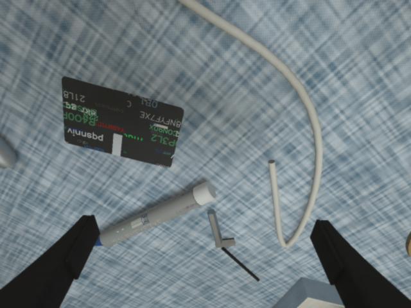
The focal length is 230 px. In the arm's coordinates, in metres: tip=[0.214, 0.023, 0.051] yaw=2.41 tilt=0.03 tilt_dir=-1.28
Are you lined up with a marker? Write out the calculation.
Marker: pixel (158, 214)
Where the gripper would land: (210, 137)
Error right in the image: about -0.043 m
Error up in the image: about -0.069 m
Image right, in the arm's axes = (cos(yaw), sin(yaw)) = (cos(2.41), sin(2.41)) = (-0.744, 0.668)
Image up, in the arm's axes = (-sin(yaw), cos(yaw)) = (-0.668, -0.744)
Move = error right * image right + error up * image up = -0.043 * (-0.744, 0.668) + (-0.069) * (-0.668, -0.744) = (0.078, 0.023) m
Goal = tip + move = (0.214, 0.023) + (0.078, 0.023) = (0.292, 0.046) m
Length of the move = sqrt(0.078^2 + 0.023^2) = 0.081 m
Lined up (within 0.02 m)? 0.081 >= 0.02, so no
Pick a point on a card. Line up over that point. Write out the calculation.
Card: pixel (119, 122)
Where the gripper would land: (210, 137)
Error right in the image: about -0.068 m
Error up in the image: about 0.010 m
Image right, in the arm's axes = (cos(yaw), sin(yaw)) = (cos(2.41), sin(2.41)) = (-0.744, 0.668)
Image up, in the arm's axes = (-sin(yaw), cos(yaw)) = (-0.668, -0.744)
Move = error right * image right + error up * image up = -0.068 * (-0.744, 0.668) + 0.010 * (-0.668, -0.744) = (0.044, -0.053) m
Goal = tip + move = (0.214, 0.023) + (0.044, -0.053) = (0.258, -0.030) m
Length of the move = sqrt(0.044^2 + (-0.053)^2) = 0.069 m
Lined up to begin with (within 0.02 m)? 0.069 >= 0.02, so no
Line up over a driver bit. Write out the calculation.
Driver bit: pixel (240, 263)
Where the gripper would land: (210, 137)
Error right in the image: about 0.037 m
Error up in the image: about -0.150 m
Image right, in the arm's axes = (cos(yaw), sin(yaw)) = (cos(2.41), sin(2.41)) = (-0.744, 0.668)
Image up, in the arm's axes = (-sin(yaw), cos(yaw)) = (-0.668, -0.744)
Move = error right * image right + error up * image up = 0.037 * (-0.744, 0.668) + (-0.150) * (-0.668, -0.744) = (0.073, 0.136) m
Goal = tip + move = (0.214, 0.023) + (0.073, 0.136) = (0.287, 0.159) m
Length of the move = sqrt(0.073^2 + 0.136^2) = 0.154 m
Lined up to begin with (within 0.02 m)? 0.154 >= 0.02, so no
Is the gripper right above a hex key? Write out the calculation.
Hex key: pixel (217, 231)
Where the gripper would land: (210, 137)
Error right in the image: about 0.009 m
Error up in the image: about -0.097 m
Image right, in the arm's axes = (cos(yaw), sin(yaw)) = (cos(2.41), sin(2.41)) = (-0.744, 0.668)
Image up, in the arm's axes = (-sin(yaw), cos(yaw)) = (-0.668, -0.744)
Move = error right * image right + error up * image up = 0.009 * (-0.744, 0.668) + (-0.097) * (-0.668, -0.744) = (0.058, 0.078) m
Goal = tip + move = (0.214, 0.023) + (0.058, 0.078) = (0.272, 0.101) m
Length of the move = sqrt(0.058^2 + 0.078^2) = 0.097 m
Lined up (within 0.02 m)? 0.097 >= 0.02, so no
